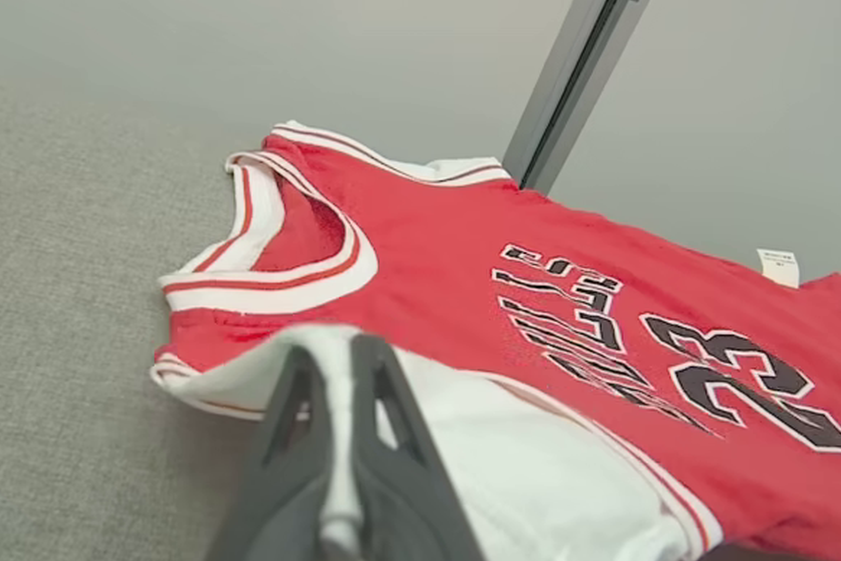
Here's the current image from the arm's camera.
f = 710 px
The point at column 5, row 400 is 0.00 meters above the table.
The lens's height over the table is 0.18 meters.
